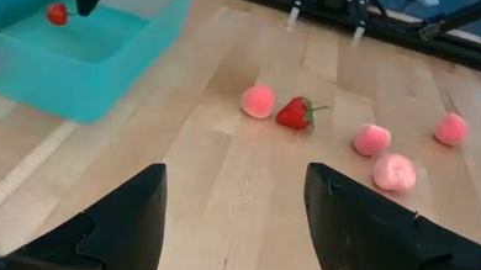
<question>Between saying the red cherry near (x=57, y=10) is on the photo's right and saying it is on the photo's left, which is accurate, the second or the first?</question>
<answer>The second</answer>
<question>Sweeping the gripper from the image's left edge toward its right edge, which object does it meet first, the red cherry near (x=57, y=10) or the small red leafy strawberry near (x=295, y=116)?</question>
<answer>The red cherry</answer>
